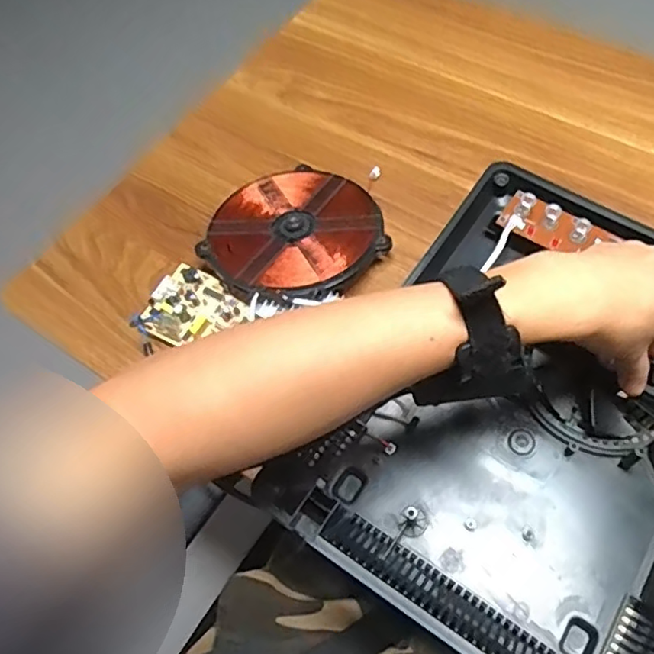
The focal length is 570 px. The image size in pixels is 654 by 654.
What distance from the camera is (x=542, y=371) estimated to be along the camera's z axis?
425 millimetres

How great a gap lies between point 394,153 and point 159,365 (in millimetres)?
390

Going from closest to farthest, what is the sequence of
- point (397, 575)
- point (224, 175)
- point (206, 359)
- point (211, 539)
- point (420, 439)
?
1. point (206, 359)
2. point (397, 575)
3. point (420, 439)
4. point (224, 175)
5. point (211, 539)

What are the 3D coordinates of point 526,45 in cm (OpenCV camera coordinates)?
(22.5, -31.8, 62.2)

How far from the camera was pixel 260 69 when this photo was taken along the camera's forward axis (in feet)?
2.137

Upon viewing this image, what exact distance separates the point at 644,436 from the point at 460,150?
13.15 inches

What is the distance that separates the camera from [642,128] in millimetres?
556

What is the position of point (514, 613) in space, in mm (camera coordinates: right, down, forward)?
(122, 185, 361)

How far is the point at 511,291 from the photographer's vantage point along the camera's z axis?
297mm

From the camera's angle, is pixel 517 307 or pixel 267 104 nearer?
pixel 517 307

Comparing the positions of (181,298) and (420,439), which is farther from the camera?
(181,298)

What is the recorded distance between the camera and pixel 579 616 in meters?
0.354

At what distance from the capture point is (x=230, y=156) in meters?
0.607

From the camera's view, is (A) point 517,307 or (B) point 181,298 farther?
(B) point 181,298

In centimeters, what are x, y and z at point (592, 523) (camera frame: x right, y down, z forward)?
(18.3, 13.4, 37.7)

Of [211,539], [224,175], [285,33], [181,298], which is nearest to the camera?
[181,298]

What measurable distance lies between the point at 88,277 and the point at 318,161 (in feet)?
0.826

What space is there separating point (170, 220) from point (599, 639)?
0.503 meters

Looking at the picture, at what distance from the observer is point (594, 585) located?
359mm

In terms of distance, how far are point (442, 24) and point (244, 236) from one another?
1.225 feet

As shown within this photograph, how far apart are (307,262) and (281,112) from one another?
213 millimetres

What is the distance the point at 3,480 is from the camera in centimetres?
25.7

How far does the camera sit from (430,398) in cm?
34.8
